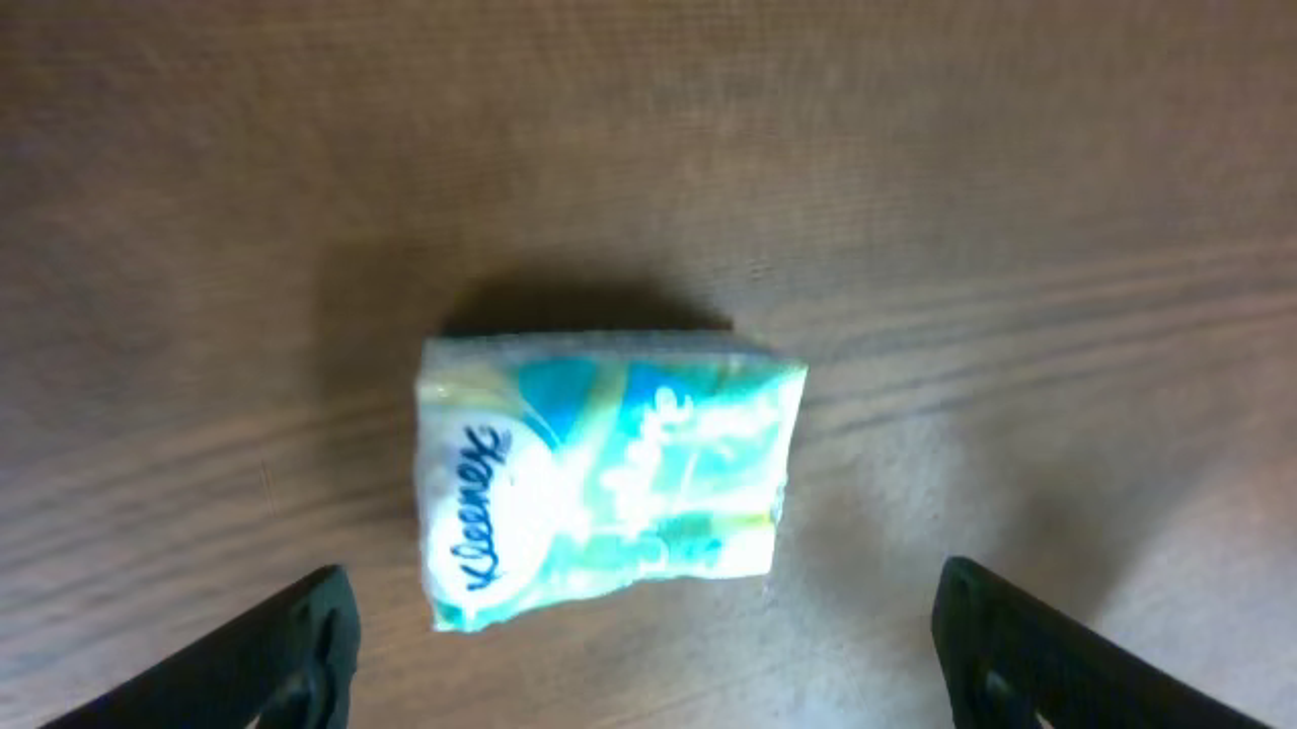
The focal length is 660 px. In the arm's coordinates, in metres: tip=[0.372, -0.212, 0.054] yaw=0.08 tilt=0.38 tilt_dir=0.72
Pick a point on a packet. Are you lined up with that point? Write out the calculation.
Packet: pixel (600, 466)
Going straight down, the gripper lands at: (591, 502)
Gap right in the picture ≈ 0.002 m
Gap up in the picture ≈ 0.008 m
Picture right, in the arm's axes = (cos(yaw), sin(yaw)) = (cos(0.08), sin(0.08)) = (0.997, 0.080)
Picture up, in the arm's axes = (-sin(yaw), cos(yaw)) = (-0.080, 0.997)
Move = gap right × picture right + gap up × picture up = 0.002 × (0.997, 0.080) + 0.008 × (-0.080, 0.997) = (0.001, 0.008) m
Goal = tip + move = (0.372, -0.212) + (0.001, 0.008) = (0.373, -0.204) m
Distance to move = √(0.001² + 0.008²) = 0.008 m
Lined up (within 0.02 m)? 0.008 < 0.02, so yes
